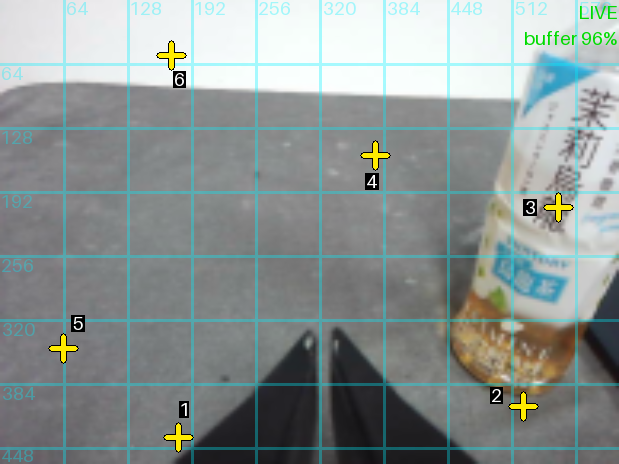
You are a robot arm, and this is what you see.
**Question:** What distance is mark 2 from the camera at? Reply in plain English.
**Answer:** Mark 2 sits about 9.7 in away.

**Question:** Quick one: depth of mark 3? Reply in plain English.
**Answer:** About 7.7 in from the camera.

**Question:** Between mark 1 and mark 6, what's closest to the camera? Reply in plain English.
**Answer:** Pretty sure it's mark 1.

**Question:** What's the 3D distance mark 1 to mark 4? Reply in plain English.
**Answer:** Best guess: 14.6 in.

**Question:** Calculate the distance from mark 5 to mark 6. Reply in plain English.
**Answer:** It comes to 20.0 in.

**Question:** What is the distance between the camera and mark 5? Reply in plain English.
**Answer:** 10.8 in or so.

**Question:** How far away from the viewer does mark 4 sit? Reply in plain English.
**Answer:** 20.4 in.

